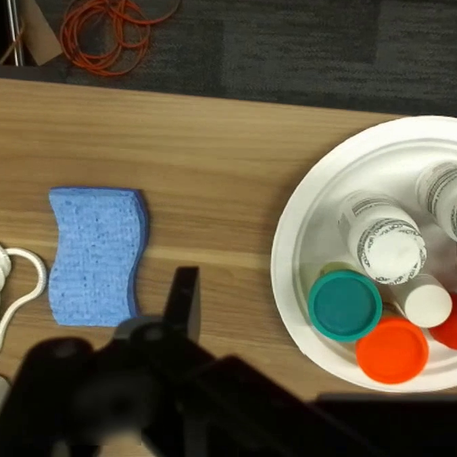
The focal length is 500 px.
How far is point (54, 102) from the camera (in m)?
0.374
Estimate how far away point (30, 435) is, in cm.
8.4
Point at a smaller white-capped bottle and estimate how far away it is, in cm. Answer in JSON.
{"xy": [378, 228], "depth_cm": 30.0}
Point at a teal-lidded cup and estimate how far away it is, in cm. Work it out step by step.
Location: (345, 302)
Edges: (311, 286), (376, 323)
Size in the image = sqrt((376 - 311)^2 + (323 - 286)^2) = 75 px
Physical size: about 5.2 cm
Depth = focal length * physical size / size in the image = 500 * 5.2 / 75 = 34.7 cm
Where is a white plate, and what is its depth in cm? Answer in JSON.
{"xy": [378, 160], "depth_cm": 36.2}
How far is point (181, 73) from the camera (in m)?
1.408
